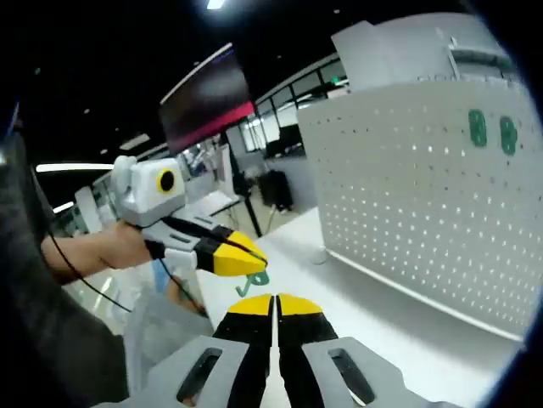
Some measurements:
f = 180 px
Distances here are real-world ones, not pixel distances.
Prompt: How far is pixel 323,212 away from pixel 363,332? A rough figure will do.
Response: 289 mm.

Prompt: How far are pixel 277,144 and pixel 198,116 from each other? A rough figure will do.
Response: 2294 mm.

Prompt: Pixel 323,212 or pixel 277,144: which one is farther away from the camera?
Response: Pixel 277,144.

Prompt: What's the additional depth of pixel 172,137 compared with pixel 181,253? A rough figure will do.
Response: 633 mm.

